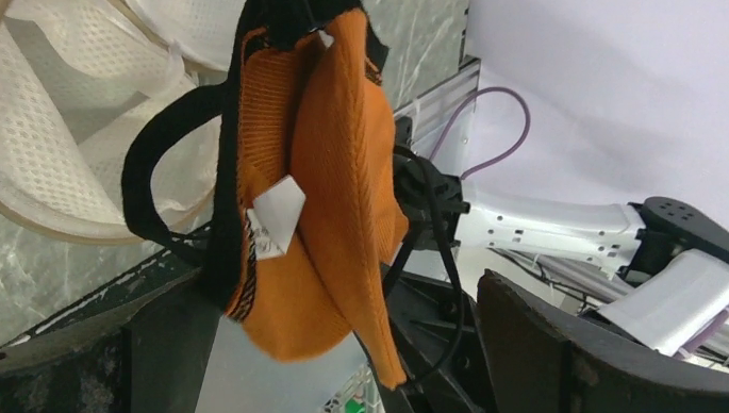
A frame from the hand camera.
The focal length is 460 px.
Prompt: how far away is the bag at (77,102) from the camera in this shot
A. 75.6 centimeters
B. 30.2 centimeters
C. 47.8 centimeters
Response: B.

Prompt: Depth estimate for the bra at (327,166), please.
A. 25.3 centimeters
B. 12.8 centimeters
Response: B.

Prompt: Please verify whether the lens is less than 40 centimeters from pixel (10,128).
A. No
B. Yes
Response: B.

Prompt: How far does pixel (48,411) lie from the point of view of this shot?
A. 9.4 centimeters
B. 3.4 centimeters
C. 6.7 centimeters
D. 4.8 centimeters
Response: C.

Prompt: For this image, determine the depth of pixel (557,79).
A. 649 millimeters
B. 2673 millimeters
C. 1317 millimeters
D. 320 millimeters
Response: A.

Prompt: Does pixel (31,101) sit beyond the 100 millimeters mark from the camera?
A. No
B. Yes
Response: B.

